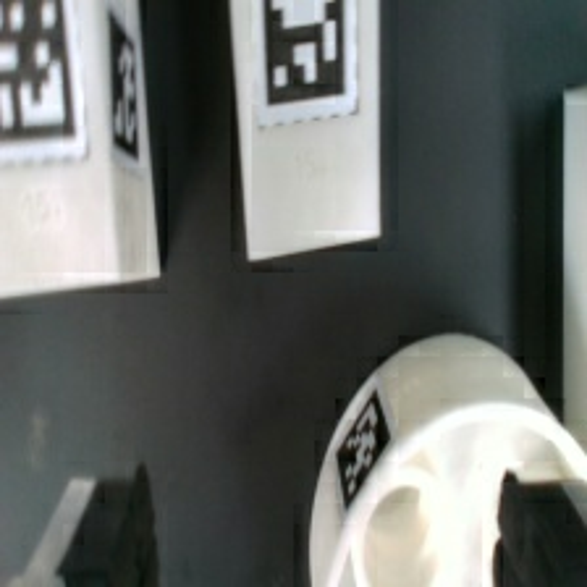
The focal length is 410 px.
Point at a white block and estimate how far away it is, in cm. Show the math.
Position in the image: (310, 137)
Opposite edges: (239, 129), (378, 129)
Size in pixels = 378 - 239 = 139 px
True size: about 3.5 cm
Depth = focal length * true size / size in pixels = 410 * 3.5 / 139 = 10.3 cm
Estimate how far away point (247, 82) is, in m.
0.10
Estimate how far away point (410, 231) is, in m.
0.15
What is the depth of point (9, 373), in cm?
14.8
